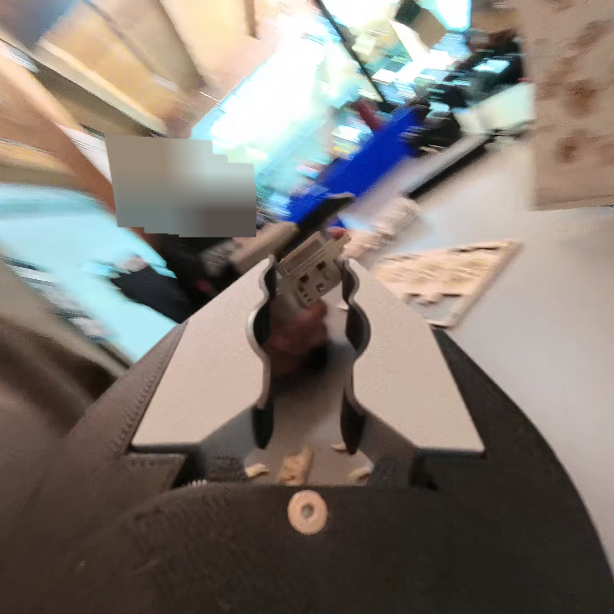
camera depth of point column 104, row 402 ... 0.073 metres.
distance from point column 155, row 33 to point column 428, row 531 ... 5.628 metres.
point column 493, row 533 depth estimate ... 0.049 metres.
camera proximity point column 318, row 275 vs point column 241, row 497 ... Point column 241, row 497.
camera range to point column 155, row 33 ... 3.962 metres.
farther-by point column 203, row 7 vs point column 428, row 531 ... 4.121 metres.
point column 104, row 402 to point column 241, row 497 dist ... 0.040 metres.
